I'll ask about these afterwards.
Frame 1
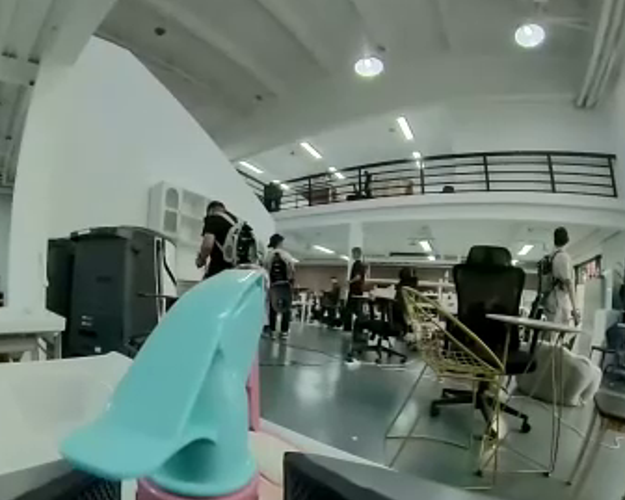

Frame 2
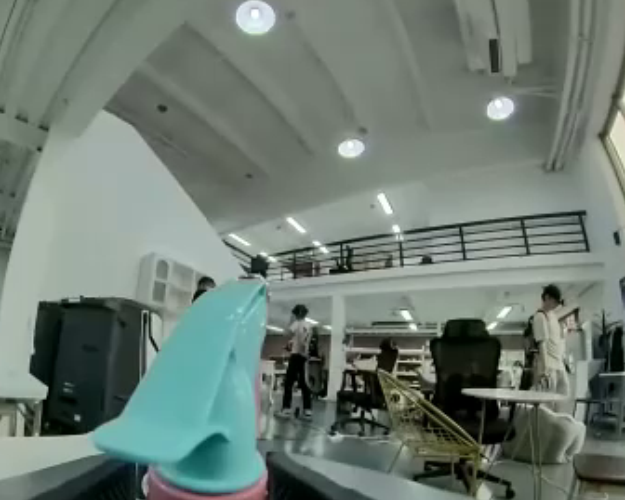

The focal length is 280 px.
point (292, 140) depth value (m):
6.06
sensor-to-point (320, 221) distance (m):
6.79
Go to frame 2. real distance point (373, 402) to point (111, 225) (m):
3.49
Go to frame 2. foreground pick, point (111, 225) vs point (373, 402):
point (111, 225)
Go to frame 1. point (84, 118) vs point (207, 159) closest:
point (84, 118)
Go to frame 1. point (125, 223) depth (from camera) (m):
2.47
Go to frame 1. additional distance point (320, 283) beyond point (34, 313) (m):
5.16
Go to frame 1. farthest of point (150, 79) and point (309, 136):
point (309, 136)
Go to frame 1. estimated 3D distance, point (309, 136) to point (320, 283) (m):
3.08
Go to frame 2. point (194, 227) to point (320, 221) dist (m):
3.58
